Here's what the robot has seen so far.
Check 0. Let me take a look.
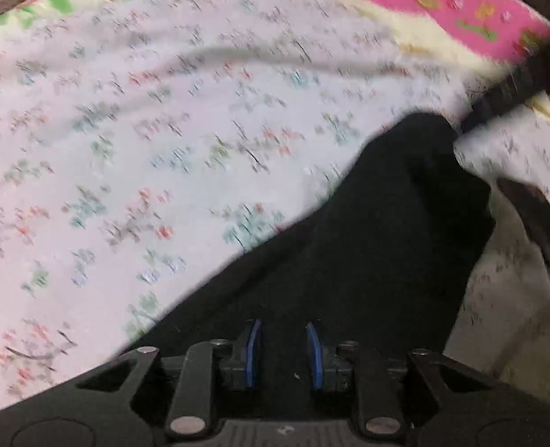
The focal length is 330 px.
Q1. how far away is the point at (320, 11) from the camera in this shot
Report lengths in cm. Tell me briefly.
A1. The point at (320, 11) sits 45.8 centimeters from the camera.

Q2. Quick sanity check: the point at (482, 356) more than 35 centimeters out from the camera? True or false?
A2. False

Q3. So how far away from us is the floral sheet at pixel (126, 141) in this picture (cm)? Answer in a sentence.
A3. The distance between the camera and the floral sheet at pixel (126, 141) comes out to 25.0 centimeters.

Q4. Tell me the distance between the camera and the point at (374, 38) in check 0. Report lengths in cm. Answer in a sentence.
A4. The point at (374, 38) in check 0 lies at roughly 43.1 centimeters from the camera.

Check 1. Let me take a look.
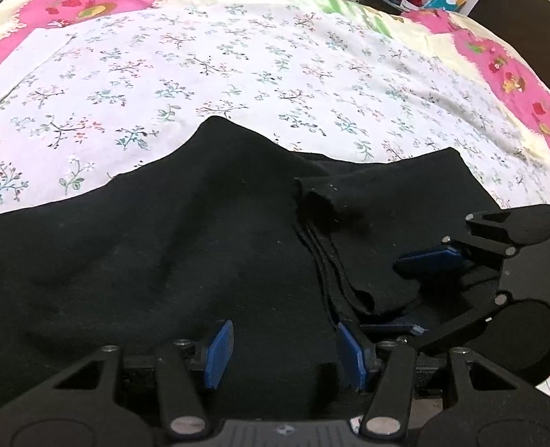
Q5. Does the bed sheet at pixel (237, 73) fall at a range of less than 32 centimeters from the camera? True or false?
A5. False

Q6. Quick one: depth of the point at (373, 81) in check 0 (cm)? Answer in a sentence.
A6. The camera sees the point at (373, 81) in check 0 at a depth of 35.4 centimeters.

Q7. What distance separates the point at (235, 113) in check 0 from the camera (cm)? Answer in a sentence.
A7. The estimated depth of the point at (235, 113) in check 0 from the camera is 28.5 centimeters.

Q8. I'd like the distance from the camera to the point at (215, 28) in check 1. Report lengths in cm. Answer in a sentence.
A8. The camera is separated from the point at (215, 28) in check 1 by 49.4 centimeters.

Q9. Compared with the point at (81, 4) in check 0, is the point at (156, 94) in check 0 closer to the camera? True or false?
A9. True

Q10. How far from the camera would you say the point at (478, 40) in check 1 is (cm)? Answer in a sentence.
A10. The point at (478, 40) in check 1 is at a depth of 104.2 centimeters.

